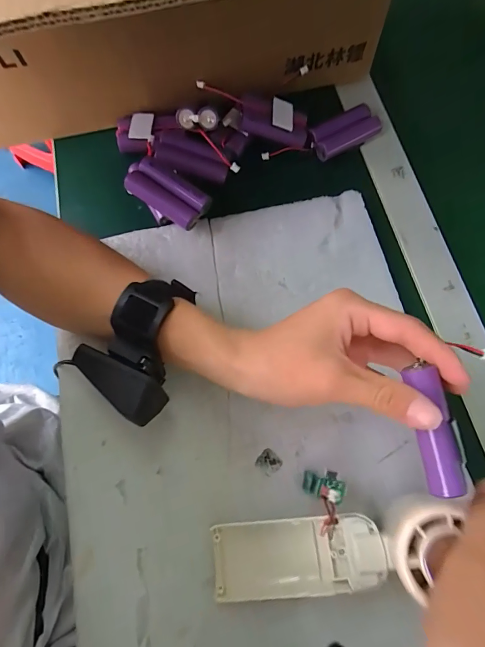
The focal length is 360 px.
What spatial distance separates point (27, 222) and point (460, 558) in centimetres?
33.0

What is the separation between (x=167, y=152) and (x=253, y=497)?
0.965 feet

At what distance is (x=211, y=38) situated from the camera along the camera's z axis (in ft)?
0.92

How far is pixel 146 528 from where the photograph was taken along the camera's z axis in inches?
9.74

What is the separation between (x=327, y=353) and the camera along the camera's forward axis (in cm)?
19.4

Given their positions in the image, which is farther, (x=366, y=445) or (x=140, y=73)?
(x=140, y=73)

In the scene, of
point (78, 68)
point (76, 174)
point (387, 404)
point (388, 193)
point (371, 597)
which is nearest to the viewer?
point (387, 404)

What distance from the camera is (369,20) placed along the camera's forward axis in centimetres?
31.7

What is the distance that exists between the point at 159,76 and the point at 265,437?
12.52 inches

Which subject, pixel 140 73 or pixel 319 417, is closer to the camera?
pixel 319 417

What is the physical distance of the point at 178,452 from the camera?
10.38 inches

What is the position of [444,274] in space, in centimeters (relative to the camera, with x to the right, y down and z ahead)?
(17.7, -4.3, 31.4)

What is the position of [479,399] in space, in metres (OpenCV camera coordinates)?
(0.183, 0.058, 0.276)

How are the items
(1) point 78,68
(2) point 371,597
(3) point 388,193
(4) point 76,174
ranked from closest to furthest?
(2) point 371,597, (1) point 78,68, (3) point 388,193, (4) point 76,174

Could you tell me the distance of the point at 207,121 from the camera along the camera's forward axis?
0.31 metres

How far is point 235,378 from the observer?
0.21 metres

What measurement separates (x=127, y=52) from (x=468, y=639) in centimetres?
41.2

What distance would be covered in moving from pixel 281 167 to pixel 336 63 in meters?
0.11

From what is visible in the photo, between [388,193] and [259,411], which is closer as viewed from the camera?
[259,411]

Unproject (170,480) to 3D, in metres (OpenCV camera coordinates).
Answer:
(-0.052, 0.113, 0.258)

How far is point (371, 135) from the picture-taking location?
353mm

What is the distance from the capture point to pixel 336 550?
22.7cm

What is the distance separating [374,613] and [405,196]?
330 millimetres
